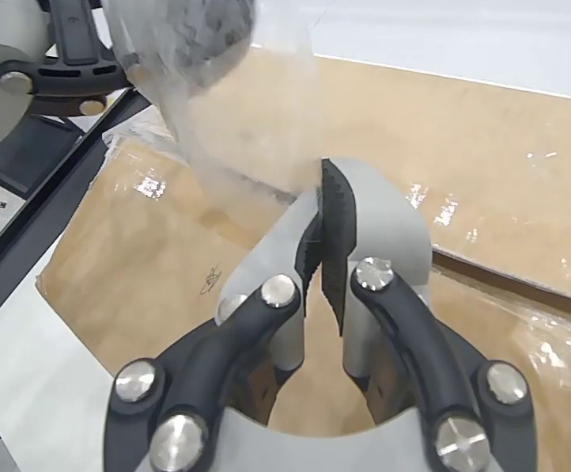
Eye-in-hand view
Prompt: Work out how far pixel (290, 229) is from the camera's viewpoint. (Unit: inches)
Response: 4.2 in.

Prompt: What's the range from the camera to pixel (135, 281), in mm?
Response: 241 mm.

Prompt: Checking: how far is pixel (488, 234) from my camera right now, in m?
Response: 0.165 m.

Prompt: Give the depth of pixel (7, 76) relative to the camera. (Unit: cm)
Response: 11.1 cm.

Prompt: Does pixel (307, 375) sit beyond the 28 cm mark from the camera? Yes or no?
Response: No.

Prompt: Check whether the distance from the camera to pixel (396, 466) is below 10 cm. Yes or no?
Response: Yes.

